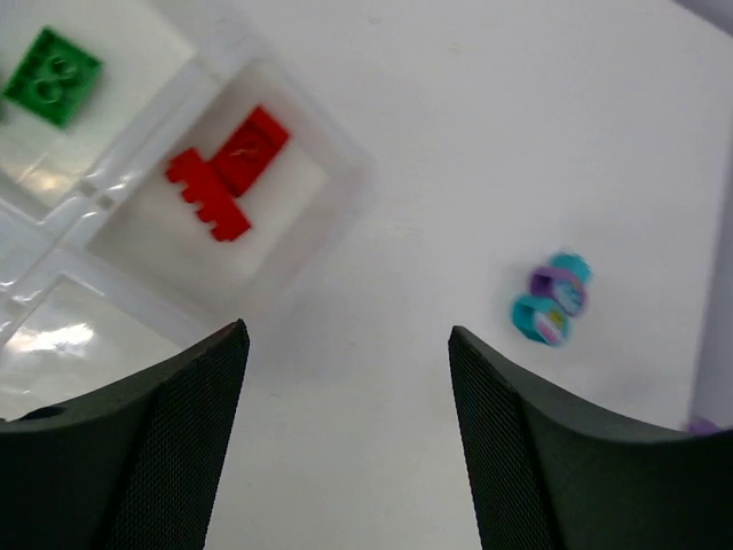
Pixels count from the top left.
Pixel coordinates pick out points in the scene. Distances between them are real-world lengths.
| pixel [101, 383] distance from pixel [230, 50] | 23 cm |
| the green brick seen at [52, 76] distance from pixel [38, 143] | 4 cm |
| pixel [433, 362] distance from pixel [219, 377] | 34 cm |
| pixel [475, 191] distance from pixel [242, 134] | 23 cm |
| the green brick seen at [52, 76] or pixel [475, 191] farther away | pixel [475, 191] |
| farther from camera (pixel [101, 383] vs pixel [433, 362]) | pixel [433, 362] |
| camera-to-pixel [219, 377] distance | 12 cm |
